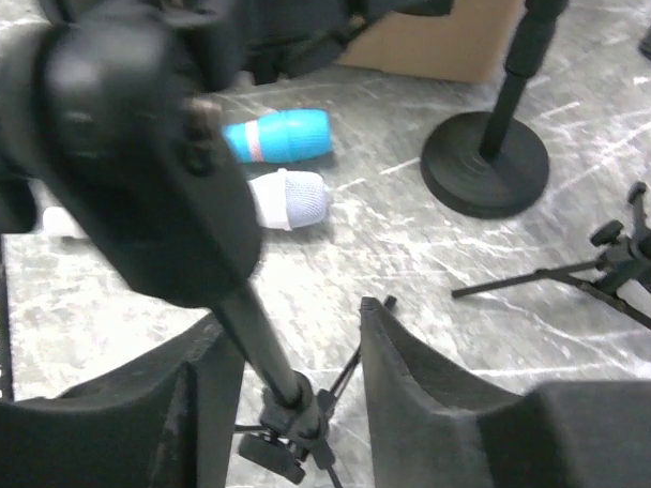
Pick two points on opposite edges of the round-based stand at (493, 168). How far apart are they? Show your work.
Actual size ≈ 10.8 cm
Edges: (423, 148), (546, 184)
Size in the image = √((546 − 423)² + (184 − 148)²) = 128 px
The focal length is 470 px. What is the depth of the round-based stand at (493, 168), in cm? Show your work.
Depth = focal length × actual size / size in the image = 470 × 10.8 / 128 = 39.7 cm
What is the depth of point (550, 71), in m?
0.467
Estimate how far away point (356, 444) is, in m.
0.313
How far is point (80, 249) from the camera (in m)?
0.397
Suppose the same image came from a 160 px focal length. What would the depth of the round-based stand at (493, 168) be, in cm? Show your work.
Depth = focal length × actual size / size in the image = 160 × 10.8 / 128 = 13.5 cm
